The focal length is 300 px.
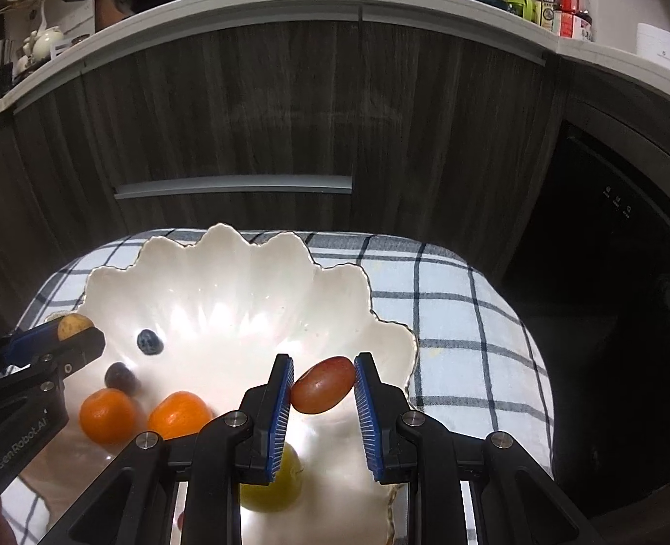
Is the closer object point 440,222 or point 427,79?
point 427,79

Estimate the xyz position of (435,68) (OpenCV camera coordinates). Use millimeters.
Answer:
(177, -352, 411)

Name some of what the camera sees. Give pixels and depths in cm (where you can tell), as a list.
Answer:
- red oval fruit (322, 385): 10.8 cm
- teapot (43, 41)

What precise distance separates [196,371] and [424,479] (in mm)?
211

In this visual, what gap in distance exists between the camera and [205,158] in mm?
544

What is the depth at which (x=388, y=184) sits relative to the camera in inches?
22.89

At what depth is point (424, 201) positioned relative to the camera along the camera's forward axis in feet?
1.976

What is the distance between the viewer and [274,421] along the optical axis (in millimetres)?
76

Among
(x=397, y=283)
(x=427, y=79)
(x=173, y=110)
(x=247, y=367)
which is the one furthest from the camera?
(x=173, y=110)

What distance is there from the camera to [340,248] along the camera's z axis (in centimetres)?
32.6

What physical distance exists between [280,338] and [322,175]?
0.419 m

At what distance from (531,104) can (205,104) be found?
24.61 inches

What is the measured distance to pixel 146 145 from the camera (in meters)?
0.511

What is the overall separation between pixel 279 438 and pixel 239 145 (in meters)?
0.565

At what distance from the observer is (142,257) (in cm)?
22.4

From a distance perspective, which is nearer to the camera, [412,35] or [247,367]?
[247,367]

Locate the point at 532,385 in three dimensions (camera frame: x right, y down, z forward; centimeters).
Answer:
(17.4, 9.7, 20.8)

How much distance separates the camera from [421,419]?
0.075 metres
